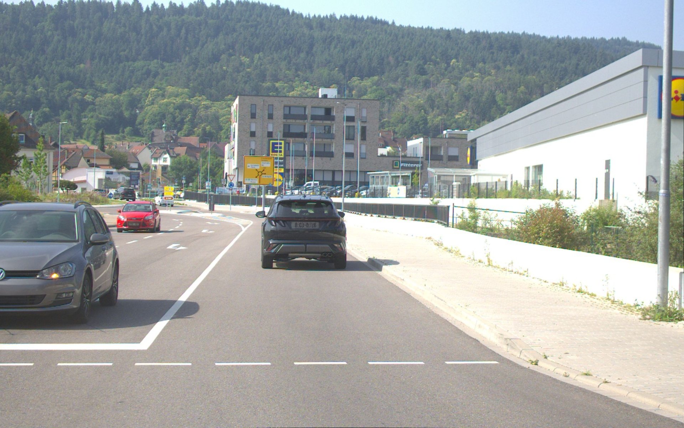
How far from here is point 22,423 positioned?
26.8ft

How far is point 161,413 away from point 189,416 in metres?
0.19

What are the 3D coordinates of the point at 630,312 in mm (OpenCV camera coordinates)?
(3684, 1301, 15481)

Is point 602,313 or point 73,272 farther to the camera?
point 602,313

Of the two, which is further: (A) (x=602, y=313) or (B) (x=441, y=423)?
(A) (x=602, y=313)

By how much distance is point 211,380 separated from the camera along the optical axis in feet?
33.0

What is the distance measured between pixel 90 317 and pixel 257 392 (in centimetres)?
549

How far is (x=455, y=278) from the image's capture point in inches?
844

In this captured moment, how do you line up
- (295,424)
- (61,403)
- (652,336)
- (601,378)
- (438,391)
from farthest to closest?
(652,336)
(601,378)
(438,391)
(61,403)
(295,424)

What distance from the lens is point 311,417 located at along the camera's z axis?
27.7 feet

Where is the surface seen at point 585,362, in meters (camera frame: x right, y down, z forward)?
(2.27, 1.40, 11.32)

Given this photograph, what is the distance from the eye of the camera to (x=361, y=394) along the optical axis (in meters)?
9.38

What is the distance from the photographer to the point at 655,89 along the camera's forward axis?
55.4 meters

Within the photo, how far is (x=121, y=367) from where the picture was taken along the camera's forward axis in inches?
431

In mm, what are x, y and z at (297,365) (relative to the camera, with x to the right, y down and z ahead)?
(-383, 1397, 11030)

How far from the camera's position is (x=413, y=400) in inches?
362

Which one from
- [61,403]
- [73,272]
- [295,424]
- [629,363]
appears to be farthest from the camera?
[73,272]

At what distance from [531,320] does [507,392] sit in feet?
16.1

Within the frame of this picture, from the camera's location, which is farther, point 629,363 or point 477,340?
point 477,340

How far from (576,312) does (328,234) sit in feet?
36.3

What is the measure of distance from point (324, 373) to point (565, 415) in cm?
256

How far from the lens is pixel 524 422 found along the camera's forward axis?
8348 millimetres

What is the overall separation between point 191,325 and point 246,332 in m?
1.00
